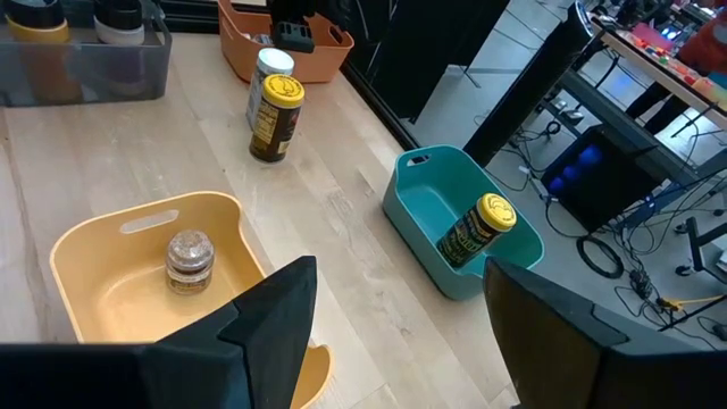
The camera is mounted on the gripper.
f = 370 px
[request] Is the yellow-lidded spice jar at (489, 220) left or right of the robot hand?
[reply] right
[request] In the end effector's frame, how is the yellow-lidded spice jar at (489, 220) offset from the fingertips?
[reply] right by 13.1 cm, down by 10.9 cm, forward by 29.6 cm
